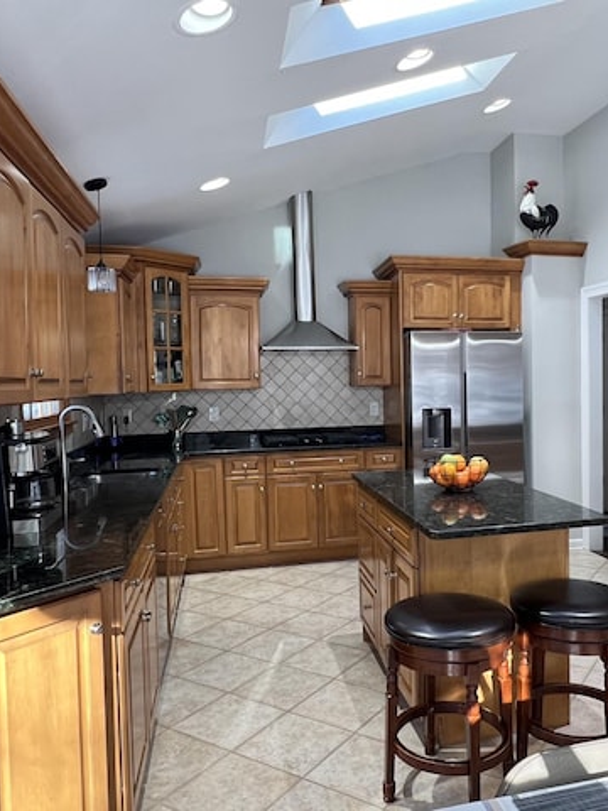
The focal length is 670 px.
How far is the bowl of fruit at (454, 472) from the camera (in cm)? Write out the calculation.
Endpoints: (427, 472), (488, 472)
True size ≈ 26.3 cm
Size in the image = 488 − 427 = 61 px
Distance from the camera = focal length × true size ÷ size in the image = 670 × 26.3 ÷ 61 = 288.9 cm
